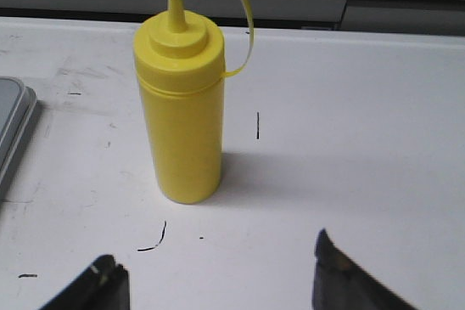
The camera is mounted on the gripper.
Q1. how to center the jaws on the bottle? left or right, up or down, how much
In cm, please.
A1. Left by 2.4 cm, up by 5.2 cm

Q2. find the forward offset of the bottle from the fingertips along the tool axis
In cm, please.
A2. Roughly 17.0 cm

